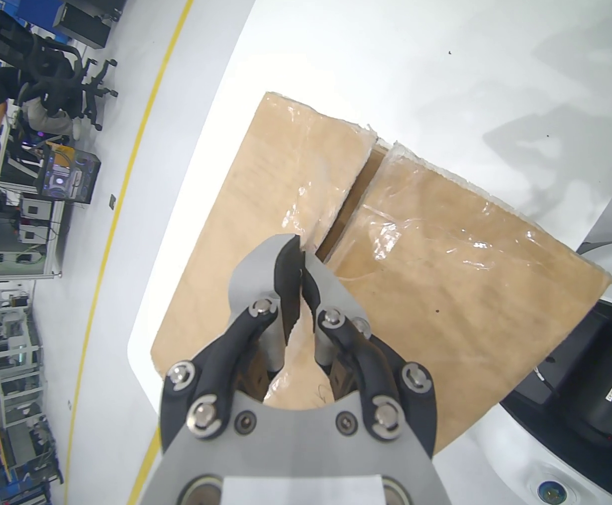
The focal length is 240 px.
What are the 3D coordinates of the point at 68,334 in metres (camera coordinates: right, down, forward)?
(-2.830, 0.973, 2.571)

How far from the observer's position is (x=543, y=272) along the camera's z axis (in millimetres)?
107

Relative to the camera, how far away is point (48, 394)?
3191 millimetres

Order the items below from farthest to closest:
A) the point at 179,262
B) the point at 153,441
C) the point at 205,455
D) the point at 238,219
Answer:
the point at 153,441 → the point at 179,262 → the point at 238,219 → the point at 205,455

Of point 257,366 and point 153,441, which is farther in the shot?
point 153,441

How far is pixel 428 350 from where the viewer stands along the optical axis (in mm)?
129

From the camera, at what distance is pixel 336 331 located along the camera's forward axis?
3.35 inches

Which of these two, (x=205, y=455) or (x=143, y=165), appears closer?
(x=205, y=455)

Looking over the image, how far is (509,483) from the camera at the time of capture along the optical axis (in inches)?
17.14

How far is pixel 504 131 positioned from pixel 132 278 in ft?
7.34

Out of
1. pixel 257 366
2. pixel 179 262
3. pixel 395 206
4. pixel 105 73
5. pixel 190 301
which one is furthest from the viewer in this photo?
pixel 105 73

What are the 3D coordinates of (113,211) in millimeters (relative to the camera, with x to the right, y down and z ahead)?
(-1695, -364, 1979)

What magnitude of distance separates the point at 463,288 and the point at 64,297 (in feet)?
13.10

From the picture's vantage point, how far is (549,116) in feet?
0.74

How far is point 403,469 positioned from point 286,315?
0.238 feet

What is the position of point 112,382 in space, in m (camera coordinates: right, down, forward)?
(-1.748, 1.176, 1.975)

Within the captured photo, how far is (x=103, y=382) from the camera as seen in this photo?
207.2 cm

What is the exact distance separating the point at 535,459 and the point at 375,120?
0.68 meters

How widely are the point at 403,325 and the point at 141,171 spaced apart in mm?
2199

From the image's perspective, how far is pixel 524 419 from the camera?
43.8cm

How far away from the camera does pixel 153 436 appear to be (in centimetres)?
163.2

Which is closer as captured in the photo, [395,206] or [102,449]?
[395,206]

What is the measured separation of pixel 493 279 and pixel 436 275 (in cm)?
2.6
